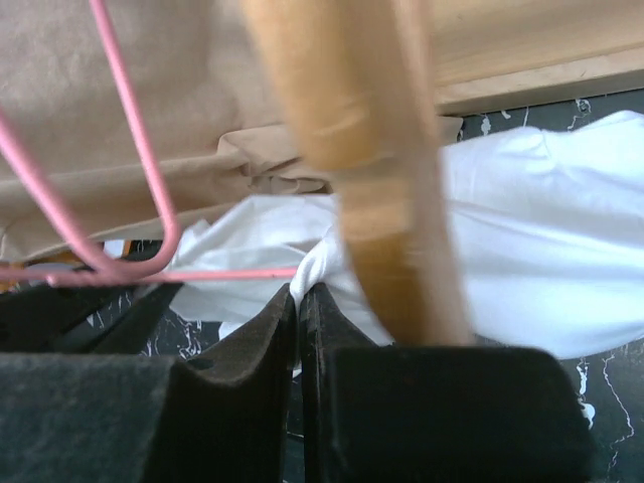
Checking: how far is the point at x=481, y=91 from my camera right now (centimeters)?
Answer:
Roughly 33cm.
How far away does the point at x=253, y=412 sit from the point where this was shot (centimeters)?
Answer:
About 6cm.
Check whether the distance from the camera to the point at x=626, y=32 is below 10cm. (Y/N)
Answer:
N
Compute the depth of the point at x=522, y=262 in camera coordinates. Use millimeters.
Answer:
Close to 197mm.
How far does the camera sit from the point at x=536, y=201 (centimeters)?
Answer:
Estimated at 22cm.
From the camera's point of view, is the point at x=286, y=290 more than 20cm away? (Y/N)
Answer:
N
